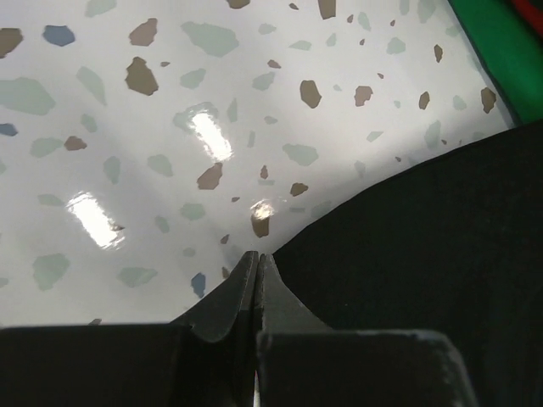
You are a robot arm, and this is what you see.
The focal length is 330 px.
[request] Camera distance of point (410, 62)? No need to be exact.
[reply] about 0.24 m
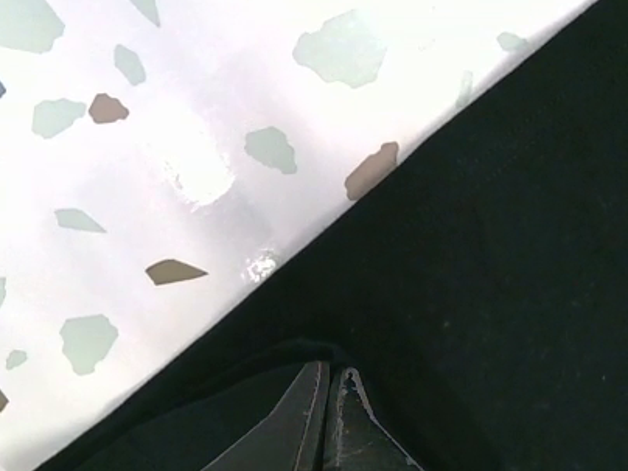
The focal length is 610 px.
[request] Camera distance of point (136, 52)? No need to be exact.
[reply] about 0.18 m
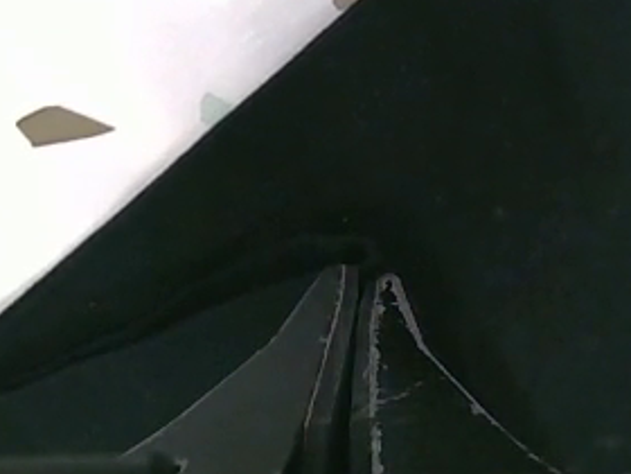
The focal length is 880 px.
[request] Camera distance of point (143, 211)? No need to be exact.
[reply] about 0.18 m
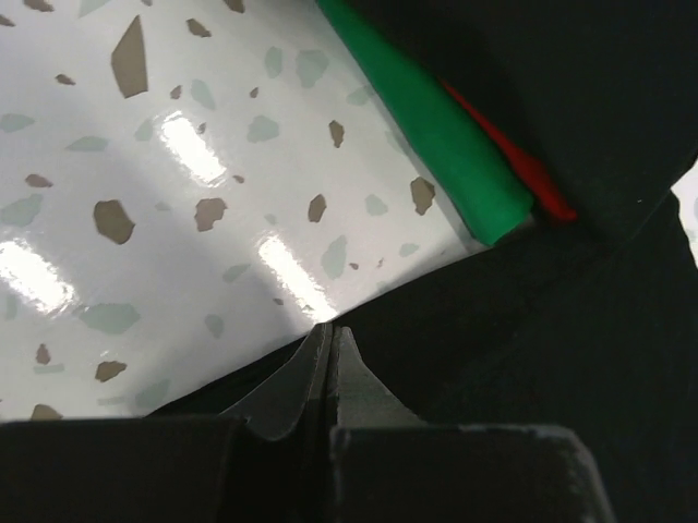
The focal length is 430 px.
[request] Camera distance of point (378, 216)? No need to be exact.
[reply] about 0.22 m
